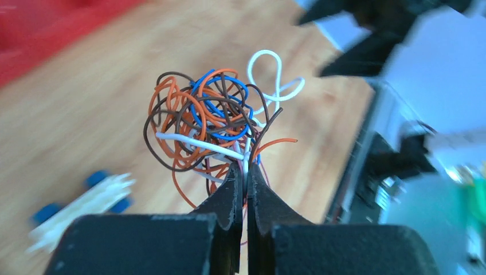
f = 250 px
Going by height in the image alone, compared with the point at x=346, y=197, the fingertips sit higher.
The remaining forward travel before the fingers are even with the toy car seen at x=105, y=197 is 5.7 cm.
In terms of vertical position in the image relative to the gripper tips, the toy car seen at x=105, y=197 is further down.
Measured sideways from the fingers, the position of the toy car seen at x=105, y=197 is 17.7 cm to the left.
